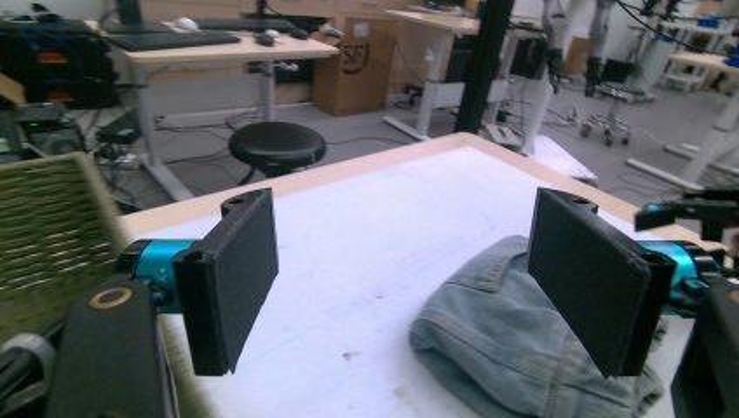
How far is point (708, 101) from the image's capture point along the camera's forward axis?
4466mm

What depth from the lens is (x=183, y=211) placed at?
460 mm

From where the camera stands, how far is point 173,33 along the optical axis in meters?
1.37

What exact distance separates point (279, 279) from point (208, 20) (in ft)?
5.59

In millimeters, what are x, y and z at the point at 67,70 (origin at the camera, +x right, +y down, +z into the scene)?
(-1728, -790, 2142)

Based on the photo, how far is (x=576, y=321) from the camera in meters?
0.09

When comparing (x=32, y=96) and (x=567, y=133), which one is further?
(x=567, y=133)

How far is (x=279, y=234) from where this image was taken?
0.44 m

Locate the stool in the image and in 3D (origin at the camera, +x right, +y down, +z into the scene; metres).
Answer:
(274,145), at (-0.294, -0.196, 1.168)

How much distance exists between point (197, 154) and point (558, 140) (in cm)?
248.2

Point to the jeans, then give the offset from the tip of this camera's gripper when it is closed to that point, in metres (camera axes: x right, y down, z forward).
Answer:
(513,328), offset (0.100, 0.084, 0.174)

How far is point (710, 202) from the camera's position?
383 mm

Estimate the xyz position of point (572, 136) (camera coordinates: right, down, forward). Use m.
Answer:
(1.587, -0.564, 2.947)

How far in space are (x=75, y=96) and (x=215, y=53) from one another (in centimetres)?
153.9

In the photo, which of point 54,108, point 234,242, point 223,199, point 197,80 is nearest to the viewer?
point 234,242

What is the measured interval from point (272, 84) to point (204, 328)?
1969mm

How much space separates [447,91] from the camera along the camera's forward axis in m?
2.41

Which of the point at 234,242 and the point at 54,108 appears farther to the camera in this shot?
the point at 54,108

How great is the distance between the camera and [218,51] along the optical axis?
132.3 centimetres
